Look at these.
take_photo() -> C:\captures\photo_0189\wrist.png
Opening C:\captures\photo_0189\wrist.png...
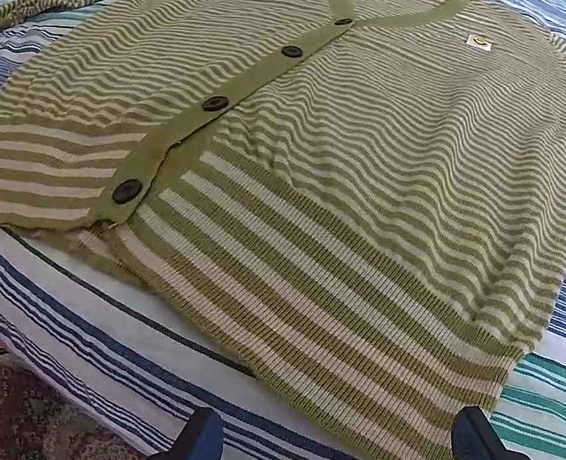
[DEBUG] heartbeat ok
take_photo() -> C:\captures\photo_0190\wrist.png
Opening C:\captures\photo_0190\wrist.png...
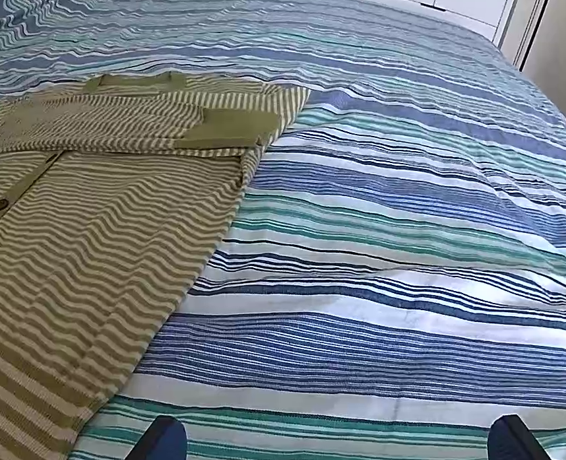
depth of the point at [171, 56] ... 657 millimetres
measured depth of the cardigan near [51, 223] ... 292 millimetres
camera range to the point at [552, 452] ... 159 millimetres
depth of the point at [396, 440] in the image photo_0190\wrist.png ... 169 millimetres
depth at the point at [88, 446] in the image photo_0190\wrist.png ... 161 millimetres
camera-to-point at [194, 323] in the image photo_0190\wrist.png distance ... 226 millimetres
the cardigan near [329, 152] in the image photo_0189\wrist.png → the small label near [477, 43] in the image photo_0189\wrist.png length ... 253 millimetres
